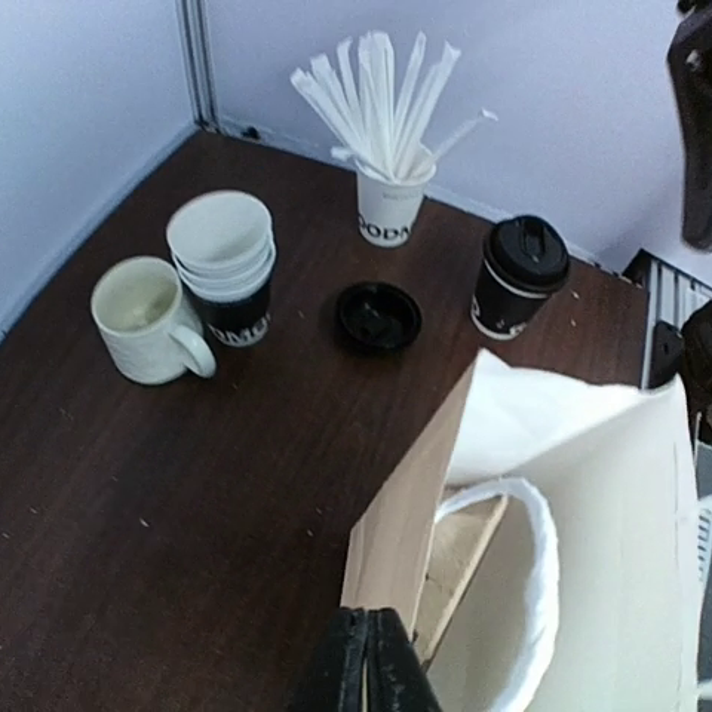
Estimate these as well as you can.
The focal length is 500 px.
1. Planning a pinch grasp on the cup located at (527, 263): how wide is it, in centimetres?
7.7 cm
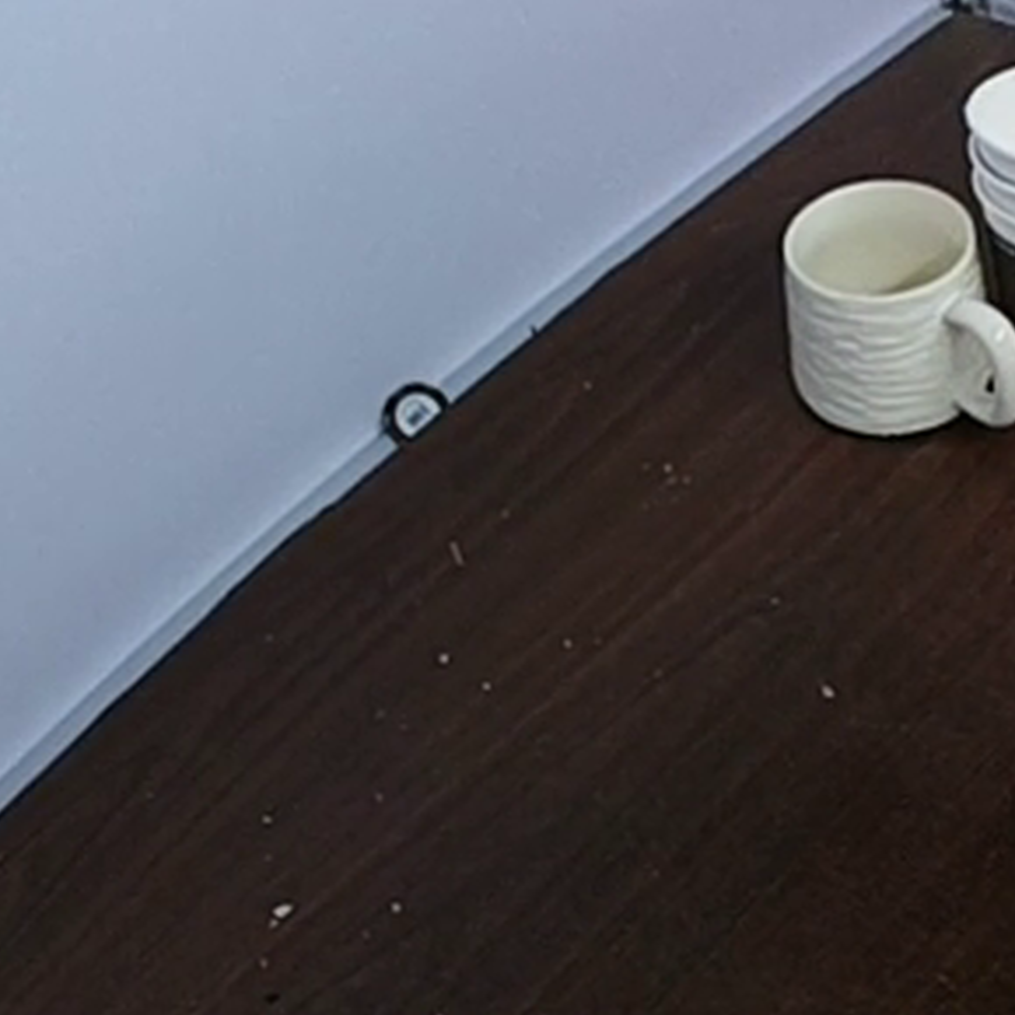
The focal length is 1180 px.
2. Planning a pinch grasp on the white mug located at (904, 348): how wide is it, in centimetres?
9.1 cm
